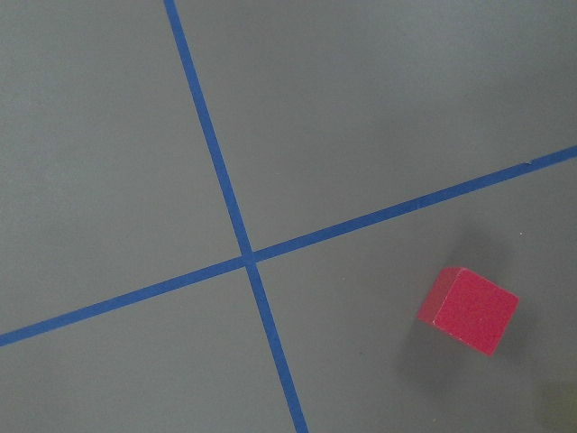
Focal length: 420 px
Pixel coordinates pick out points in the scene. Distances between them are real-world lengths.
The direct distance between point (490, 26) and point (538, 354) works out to thirty centimetres.
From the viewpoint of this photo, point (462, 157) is thirty-eight centimetres away.
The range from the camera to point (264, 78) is forty centimetres.
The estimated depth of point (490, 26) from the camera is forty centimetres.
